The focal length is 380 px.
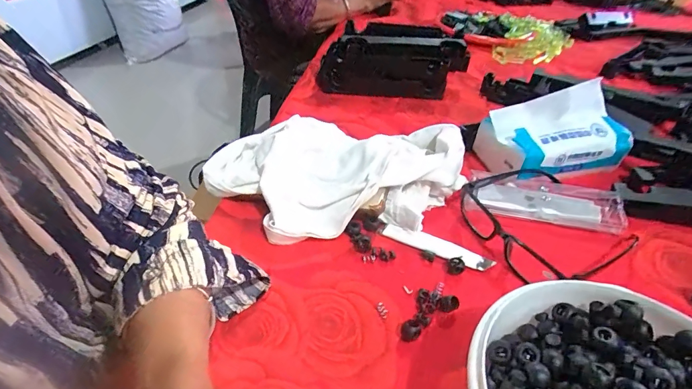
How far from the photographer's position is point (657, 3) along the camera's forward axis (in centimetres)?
125.7

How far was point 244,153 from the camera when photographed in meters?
0.454

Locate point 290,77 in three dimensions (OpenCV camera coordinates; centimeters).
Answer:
(-14.9, -31.1, 101.6)

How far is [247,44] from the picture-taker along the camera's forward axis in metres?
1.041

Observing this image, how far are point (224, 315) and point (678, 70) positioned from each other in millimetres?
899

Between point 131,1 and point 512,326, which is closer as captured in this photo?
point 512,326

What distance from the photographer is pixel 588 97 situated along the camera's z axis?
457 mm

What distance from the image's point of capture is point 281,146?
1.404 ft

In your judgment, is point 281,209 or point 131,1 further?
point 131,1

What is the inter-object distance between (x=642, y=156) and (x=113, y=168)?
22.50 inches

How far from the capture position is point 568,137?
450 mm

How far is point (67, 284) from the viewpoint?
0.764 ft

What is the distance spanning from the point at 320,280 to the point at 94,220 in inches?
7.01

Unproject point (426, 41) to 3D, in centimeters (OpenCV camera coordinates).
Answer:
(13.3, -25.2, 63.2)

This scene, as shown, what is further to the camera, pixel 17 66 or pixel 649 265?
pixel 649 265

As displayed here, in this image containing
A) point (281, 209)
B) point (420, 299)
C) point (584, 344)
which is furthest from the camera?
point (281, 209)

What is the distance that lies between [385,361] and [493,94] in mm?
543

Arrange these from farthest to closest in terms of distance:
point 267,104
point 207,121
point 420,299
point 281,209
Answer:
point 207,121 > point 267,104 > point 281,209 > point 420,299

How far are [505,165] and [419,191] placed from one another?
11.8cm

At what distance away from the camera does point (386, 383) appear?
273 mm

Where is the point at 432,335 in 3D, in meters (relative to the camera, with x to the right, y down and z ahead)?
(0.068, 0.111, 0.302)

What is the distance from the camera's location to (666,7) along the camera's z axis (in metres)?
1.297

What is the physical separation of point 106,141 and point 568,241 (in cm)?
42.2
